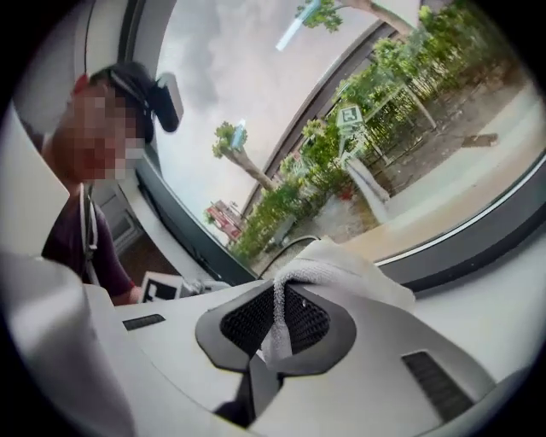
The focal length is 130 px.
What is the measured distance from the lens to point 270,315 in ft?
0.30

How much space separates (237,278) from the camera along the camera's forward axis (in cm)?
69.7

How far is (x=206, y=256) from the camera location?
67.4 centimetres

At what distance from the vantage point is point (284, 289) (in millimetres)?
94

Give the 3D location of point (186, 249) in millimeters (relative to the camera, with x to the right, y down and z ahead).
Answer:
(-1046, 381, 1289)

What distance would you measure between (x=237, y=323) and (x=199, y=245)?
76.3cm

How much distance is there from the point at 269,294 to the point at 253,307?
0.02 meters

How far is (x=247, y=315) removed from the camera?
6.7 centimetres

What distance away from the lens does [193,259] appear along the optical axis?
1.29m

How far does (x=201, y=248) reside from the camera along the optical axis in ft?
2.23

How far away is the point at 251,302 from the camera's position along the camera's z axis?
72mm

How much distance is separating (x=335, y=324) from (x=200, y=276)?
1608 mm

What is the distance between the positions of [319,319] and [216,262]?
2.486 ft

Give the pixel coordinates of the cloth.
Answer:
(341, 269)

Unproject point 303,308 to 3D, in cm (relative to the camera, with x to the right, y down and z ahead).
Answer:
(1.8, 6.2, 7.5)
